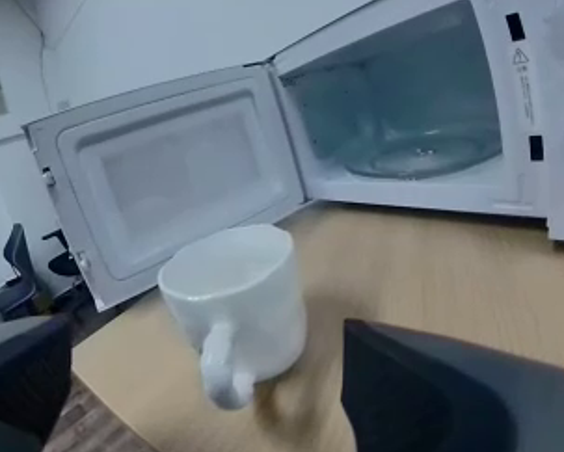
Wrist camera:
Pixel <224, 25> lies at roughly 39.8 in from the camera.
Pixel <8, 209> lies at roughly 61.5 in from the camera.
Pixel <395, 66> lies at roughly 20.5 in from the camera.
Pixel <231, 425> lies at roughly 6.7 in from the camera.
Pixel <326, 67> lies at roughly 18.5 in from the camera.
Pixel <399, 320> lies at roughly 9.0 in from the camera.
